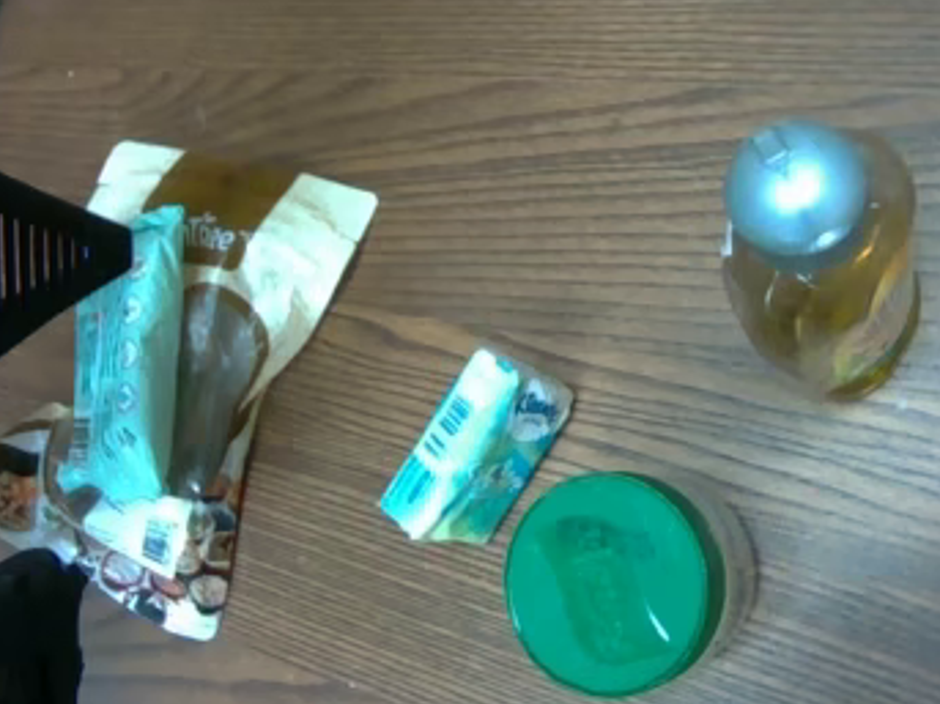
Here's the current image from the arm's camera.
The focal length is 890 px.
Lining up the fingers on the lid near [796, 173] means moving them 2.1 inches to the right and 0.5 inches up.
The off-center distance of the teal packet near [497, 420] from the gripper centerline is 0.8 inches to the left.
In this image, the green-lidded jar near [631, 562] sits on the gripper's right.
